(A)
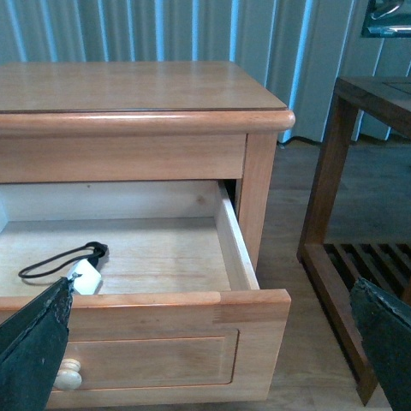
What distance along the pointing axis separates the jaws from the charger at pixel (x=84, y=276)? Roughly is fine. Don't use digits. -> Twenty-four centimetres.
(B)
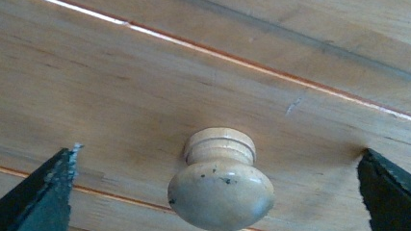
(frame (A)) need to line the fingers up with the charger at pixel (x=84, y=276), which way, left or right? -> Left.
